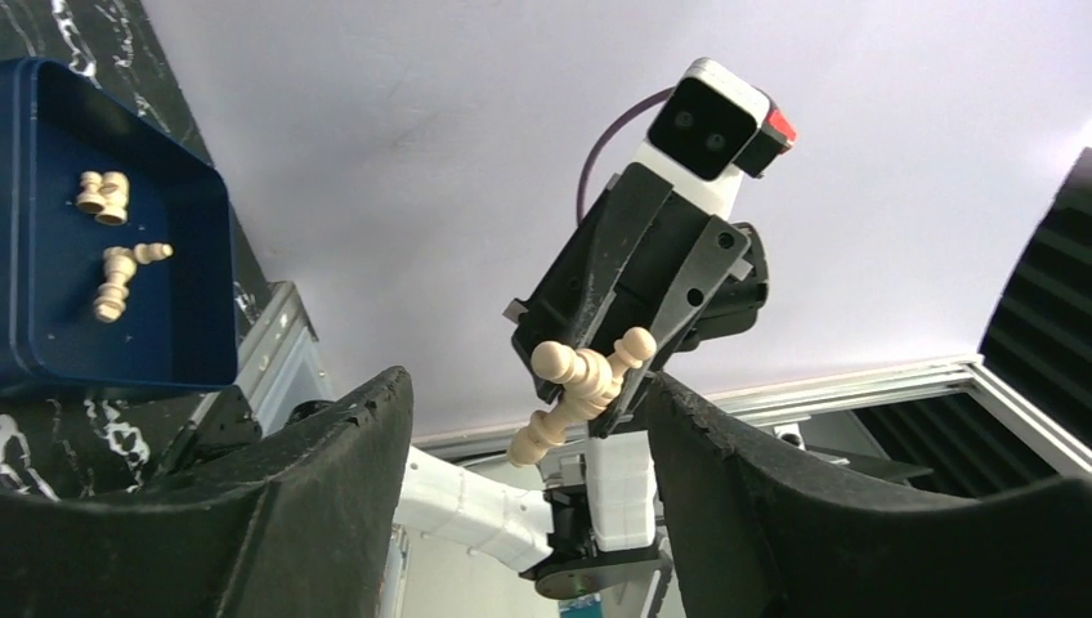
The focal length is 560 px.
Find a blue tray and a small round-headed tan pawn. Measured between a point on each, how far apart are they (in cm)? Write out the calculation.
Blue tray: at (150, 354), depth ≈ 42.6 cm
Small round-headed tan pawn: at (89, 200), depth ≈ 37.4 cm
Difference across the image ≈ 10.9 cm
Depth difference = 42.6 − 37.4 = 5.2 cm
Total distance = √(difference across the image² + depth difference²) = √(10.9² + 5.2²) = 12.1 cm
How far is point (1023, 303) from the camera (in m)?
2.502
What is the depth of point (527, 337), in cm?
25.7
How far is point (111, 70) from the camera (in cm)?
43.5
